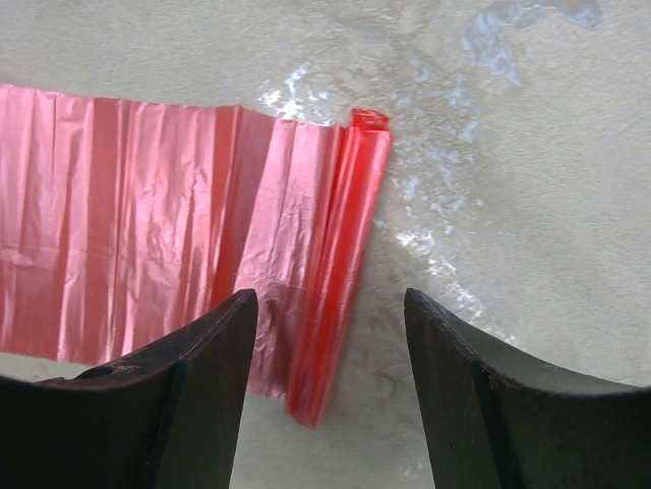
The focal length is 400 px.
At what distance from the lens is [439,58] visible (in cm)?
15.9

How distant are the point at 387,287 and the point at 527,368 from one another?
0.291 feet

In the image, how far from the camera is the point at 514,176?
0.158 meters

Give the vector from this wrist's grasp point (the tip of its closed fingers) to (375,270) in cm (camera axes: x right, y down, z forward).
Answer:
(1.9, -1.0, 1.4)

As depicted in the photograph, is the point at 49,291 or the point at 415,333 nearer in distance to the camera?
the point at 415,333

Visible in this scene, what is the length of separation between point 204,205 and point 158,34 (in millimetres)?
74

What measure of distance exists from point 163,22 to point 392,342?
16.3 cm

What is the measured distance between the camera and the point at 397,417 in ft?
0.539

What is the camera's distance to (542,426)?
2.07 inches

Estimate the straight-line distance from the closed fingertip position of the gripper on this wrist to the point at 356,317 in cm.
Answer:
2.1

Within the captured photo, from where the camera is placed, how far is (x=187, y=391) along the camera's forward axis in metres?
0.079

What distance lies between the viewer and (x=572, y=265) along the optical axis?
0.158 meters

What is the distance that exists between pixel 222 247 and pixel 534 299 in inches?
5.06

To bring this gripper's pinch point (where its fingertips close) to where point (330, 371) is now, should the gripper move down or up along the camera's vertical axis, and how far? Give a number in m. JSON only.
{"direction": "down", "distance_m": 0.031}

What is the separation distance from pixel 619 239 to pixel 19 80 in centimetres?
25.8

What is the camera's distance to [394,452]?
0.541 ft

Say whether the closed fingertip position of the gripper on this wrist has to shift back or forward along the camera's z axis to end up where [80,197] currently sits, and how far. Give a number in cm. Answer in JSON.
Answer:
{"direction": "forward", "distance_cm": 2.0}

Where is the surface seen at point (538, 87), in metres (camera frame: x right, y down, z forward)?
(0.081, -0.065, 0.157)

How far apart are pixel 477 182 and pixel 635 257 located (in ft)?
0.225

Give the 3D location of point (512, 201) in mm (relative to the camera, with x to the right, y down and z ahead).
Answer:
(71, -20, 159)

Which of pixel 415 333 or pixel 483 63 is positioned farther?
pixel 483 63

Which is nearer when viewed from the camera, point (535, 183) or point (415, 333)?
point (415, 333)

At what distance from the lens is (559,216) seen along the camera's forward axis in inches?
6.21

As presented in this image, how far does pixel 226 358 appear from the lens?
4.18 inches

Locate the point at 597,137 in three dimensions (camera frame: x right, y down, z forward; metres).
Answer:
(0.104, -0.045, 0.156)
